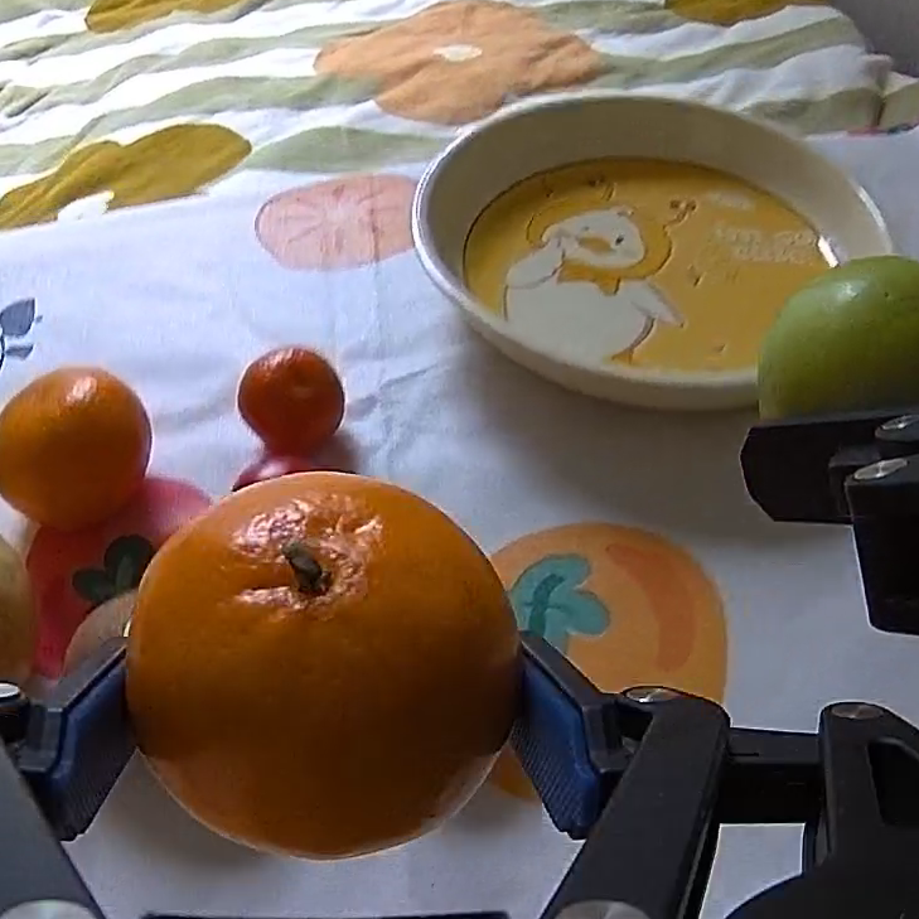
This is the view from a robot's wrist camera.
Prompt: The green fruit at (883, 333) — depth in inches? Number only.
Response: 5.7

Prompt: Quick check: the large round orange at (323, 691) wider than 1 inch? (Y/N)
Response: Y

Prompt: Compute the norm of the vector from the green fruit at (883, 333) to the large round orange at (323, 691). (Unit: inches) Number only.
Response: 4.5

